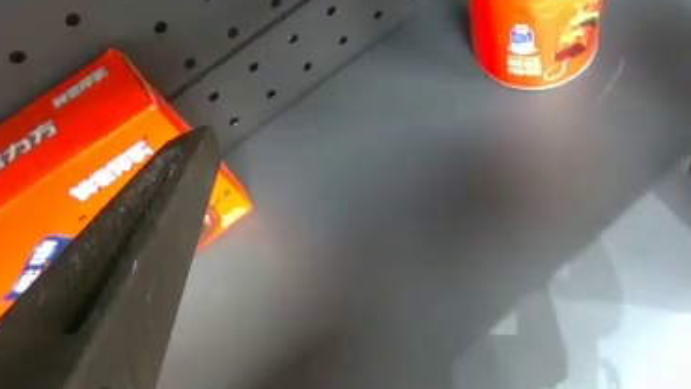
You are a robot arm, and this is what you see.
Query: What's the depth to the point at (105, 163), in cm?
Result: Maybe 23.4 centimetres.
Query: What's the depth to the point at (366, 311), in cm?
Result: Maybe 27.4 centimetres.
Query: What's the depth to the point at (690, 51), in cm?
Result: Maybe 29.3 centimetres.
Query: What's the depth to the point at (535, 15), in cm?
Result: Maybe 26.0 centimetres.
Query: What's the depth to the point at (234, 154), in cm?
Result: Maybe 32.7 centimetres.
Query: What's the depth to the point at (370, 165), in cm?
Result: Maybe 30.8 centimetres.
